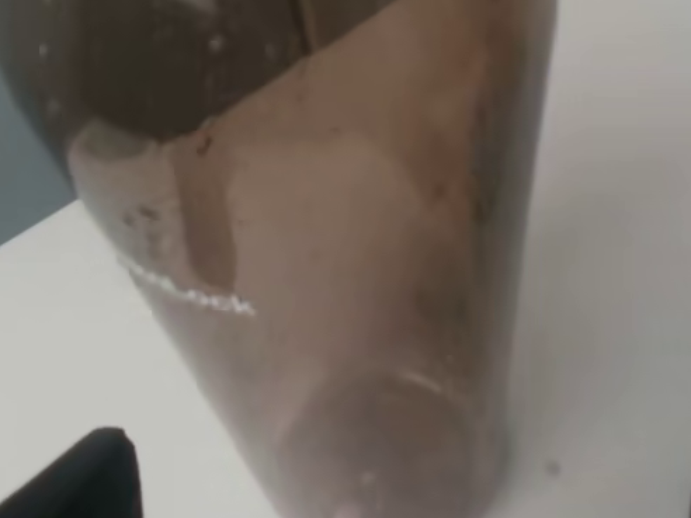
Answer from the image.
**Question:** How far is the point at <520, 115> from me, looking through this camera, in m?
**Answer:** That's 0.297 meters.

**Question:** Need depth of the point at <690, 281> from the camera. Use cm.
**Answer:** The depth is 25.3 centimeters.

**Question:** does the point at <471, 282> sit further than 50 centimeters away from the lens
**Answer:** no

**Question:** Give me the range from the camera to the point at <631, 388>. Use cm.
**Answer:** Around 23.4 centimeters.

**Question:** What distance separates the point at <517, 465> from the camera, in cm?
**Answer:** Its depth is about 22.4 centimeters.

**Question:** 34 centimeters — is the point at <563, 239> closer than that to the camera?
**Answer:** yes

